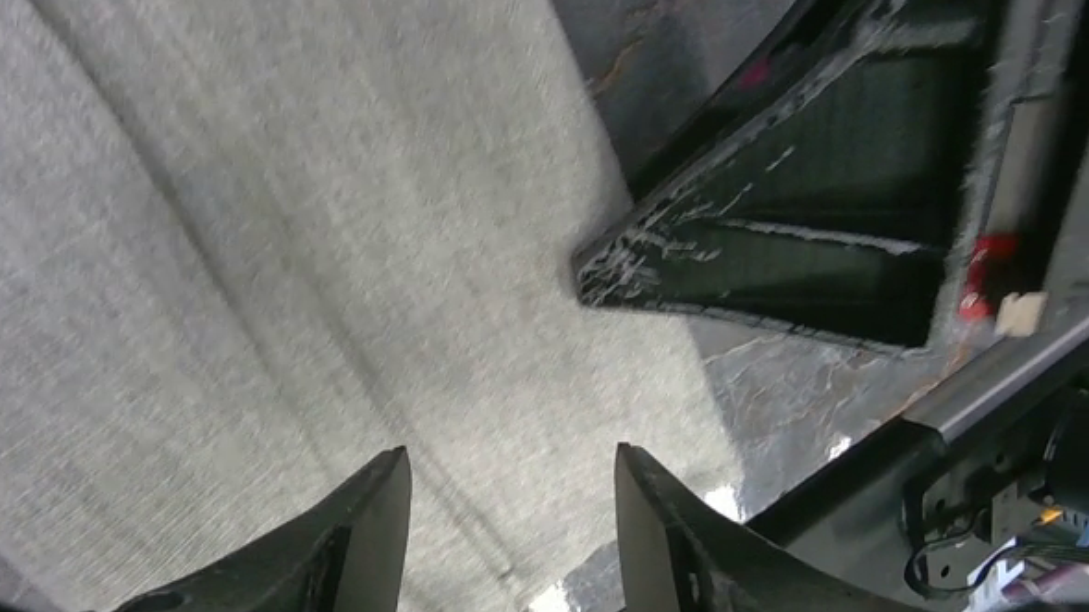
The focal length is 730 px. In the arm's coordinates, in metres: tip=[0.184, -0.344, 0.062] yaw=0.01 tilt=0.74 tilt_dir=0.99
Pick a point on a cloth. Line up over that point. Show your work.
Cloth: pixel (259, 187)
Where the gripper would land: (424, 398)
Offset right in the image ≈ -0.037 m
Offset up in the image ≈ 0.056 m
Image right, in the arm's axes = (cos(yaw), sin(yaw)) = (cos(0.01), sin(0.01)) = (1.000, 0.010)
Image up, in the arm's axes = (-sin(yaw), cos(yaw)) = (-0.010, 1.000)
Move = offset right * image right + offset up * image up = -0.037 * (1.000, 0.010) + 0.056 * (-0.010, 1.000) = (-0.038, 0.056) m
Target = tip + move = (0.184, -0.344) + (-0.038, 0.056) = (0.146, -0.288) m
Length of the move = sqrt((-0.038)^2 + 0.056^2) = 0.068 m
Lined up already (within 0.02 m)? 0.068 >= 0.02, so no
